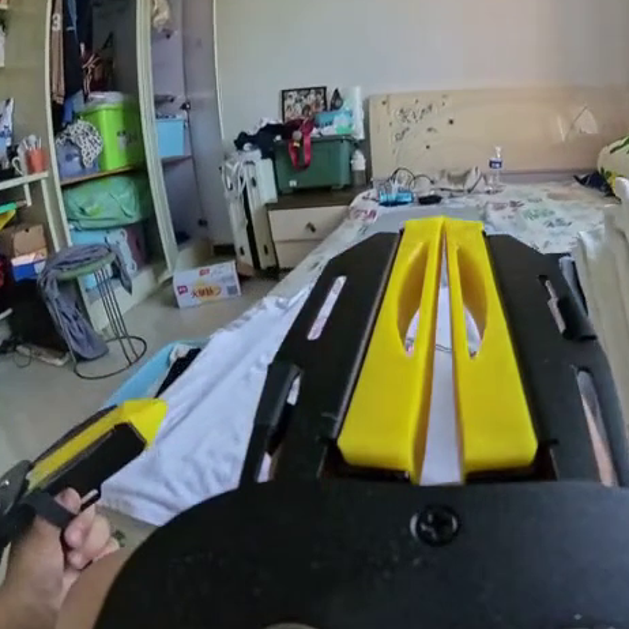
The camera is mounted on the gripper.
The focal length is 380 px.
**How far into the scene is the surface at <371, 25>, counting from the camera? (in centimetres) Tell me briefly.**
From the viewpoint of this photo, the surface at <371, 25> is 342.3 cm away.

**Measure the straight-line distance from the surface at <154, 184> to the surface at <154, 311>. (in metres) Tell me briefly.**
Between the surface at <154, 184> and the surface at <154, 311>, the distance is 1.297 m.

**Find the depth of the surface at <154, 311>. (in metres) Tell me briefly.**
The distance between the lens and the surface at <154, 311> is 3.992 m.

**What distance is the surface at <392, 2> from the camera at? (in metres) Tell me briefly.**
The surface at <392, 2> sits 3.223 m from the camera.

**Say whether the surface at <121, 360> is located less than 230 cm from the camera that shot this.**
No.

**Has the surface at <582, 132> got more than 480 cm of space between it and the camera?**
No.

